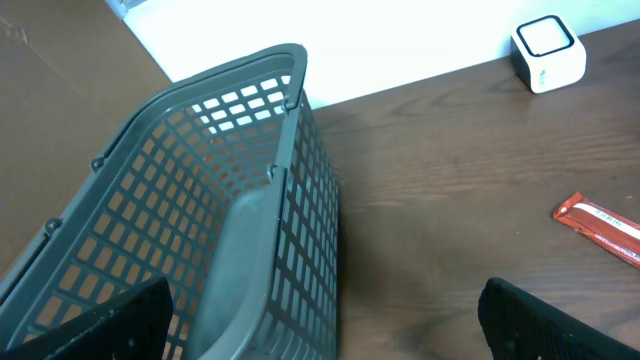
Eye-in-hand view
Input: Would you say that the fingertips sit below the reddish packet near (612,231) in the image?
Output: yes
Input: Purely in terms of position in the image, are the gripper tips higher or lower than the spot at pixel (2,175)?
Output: lower
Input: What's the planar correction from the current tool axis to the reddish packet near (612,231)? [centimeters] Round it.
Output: 34 to the right, 15 down
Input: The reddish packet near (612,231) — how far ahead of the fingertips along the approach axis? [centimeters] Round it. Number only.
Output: 25
